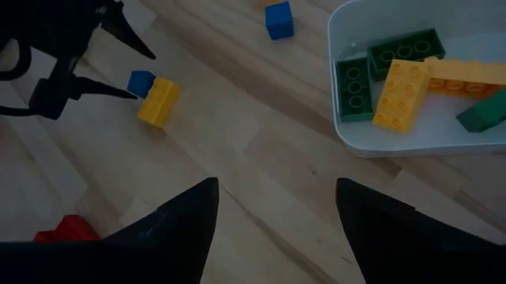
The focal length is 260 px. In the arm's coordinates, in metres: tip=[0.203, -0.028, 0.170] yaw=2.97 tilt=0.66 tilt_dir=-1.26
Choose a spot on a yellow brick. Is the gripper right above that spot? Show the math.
Yellow brick: at (406, 83)
Going straight down, the gripper lands at: (321, 194)
Gap right in the image: about 0.085 m
Gap up in the image: about 0.098 m
Image right, in the arm's axes = (cos(yaw), sin(yaw)) = (cos(2.97), sin(2.97)) = (-0.985, 0.171)
Image up, in the arm's axes = (-sin(yaw), cos(yaw)) = (-0.171, -0.985)
Move = gap right * image right + gap up * image up = 0.085 * (-0.985, 0.171) + 0.098 * (-0.171, -0.985) = (-0.100, -0.082) m
New position = tip + move = (0.203, -0.028) + (-0.100, -0.082) = (0.103, -0.110) m
Length of the move = sqrt((-0.100)^2 + (-0.082)^2) = 0.129 m
Lined up (within 0.02 m)? 0.129 >= 0.02, so no
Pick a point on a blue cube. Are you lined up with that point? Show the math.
Blue cube: at (280, 19)
Going straight down, the gripper lands at: (321, 194)
Gap right in the image: about -0.035 m
Gap up in the image: about 0.207 m
Image right, in the arm's axes = (cos(yaw), sin(yaw)) = (cos(2.97), sin(2.97)) = (-0.985, 0.171)
Image up, in the arm's axes = (-sin(yaw), cos(yaw)) = (-0.171, -0.985)
Move = gap right * image right + gap up * image up = -0.035 * (-0.985, 0.171) + 0.207 * (-0.171, -0.985) = (-0.001, -0.210) m
New position = tip + move = (0.203, -0.028) + (-0.001, -0.210) = (0.202, -0.238) m
Length of the move = sqrt((-0.001)^2 + (-0.210)^2) = 0.210 m
Lined up (within 0.02 m)? 0.210 >= 0.02, so no
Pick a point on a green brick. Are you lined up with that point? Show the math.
Green brick: at (417, 46)
Going straight down, the gripper lands at: (321, 194)
Gap right in the image: about 0.104 m
Gap up in the image: about 0.148 m
Image right, in the arm's axes = (cos(yaw), sin(yaw)) = (cos(2.97), sin(2.97)) = (-0.985, 0.171)
Image up, in the arm's axes = (-sin(yaw), cos(yaw)) = (-0.171, -0.985)
Move = gap right * image right + gap up * image up = 0.104 * (-0.985, 0.171) + 0.148 * (-0.171, -0.985) = (-0.128, -0.128) m
New position = tip + move = (0.203, -0.028) + (-0.128, -0.128) = (0.075, -0.156) m
Length of the move = sqrt((-0.128)^2 + (-0.128)^2) = 0.181 m
Lined up (within 0.02 m)? 0.181 >= 0.02, so no
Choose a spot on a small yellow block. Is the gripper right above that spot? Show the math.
Small yellow block: at (164, 91)
Going straight down, the gripper lands at: (321, 194)
Gap right in the image: about -0.200 m
Gap up in the image: about 0.138 m
Image right, in the arm's axes = (cos(yaw), sin(yaw)) = (cos(2.97), sin(2.97)) = (-0.985, 0.171)
Image up, in the arm's axes = (-sin(yaw), cos(yaw)) = (-0.171, -0.985)
Move = gap right * image right + gap up * image up = -0.200 * (-0.985, 0.171) + 0.138 * (-0.171, -0.985) = (0.173, -0.170) m
New position = tip + move = (0.203, -0.028) + (0.173, -0.170) = (0.376, -0.198) m
Length of the move = sqrt(0.173^2 + (-0.170)^2) = 0.243 m
Lined up (within 0.02 m)? 0.243 >= 0.02, so no
